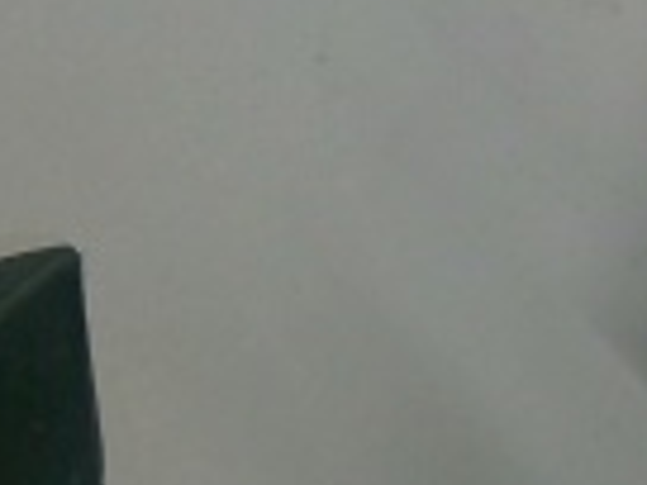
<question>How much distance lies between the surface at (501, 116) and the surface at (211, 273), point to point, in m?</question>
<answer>about 0.070 m</answer>
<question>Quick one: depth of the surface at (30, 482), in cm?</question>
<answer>about 8.6 cm</answer>
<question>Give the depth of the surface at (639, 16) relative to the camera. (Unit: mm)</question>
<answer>about 231 mm</answer>
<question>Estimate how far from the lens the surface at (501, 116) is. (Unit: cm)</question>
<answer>about 22.4 cm</answer>
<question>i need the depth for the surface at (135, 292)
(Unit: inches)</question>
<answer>about 8.6 in</answer>
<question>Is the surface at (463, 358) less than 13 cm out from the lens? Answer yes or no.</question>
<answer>no</answer>
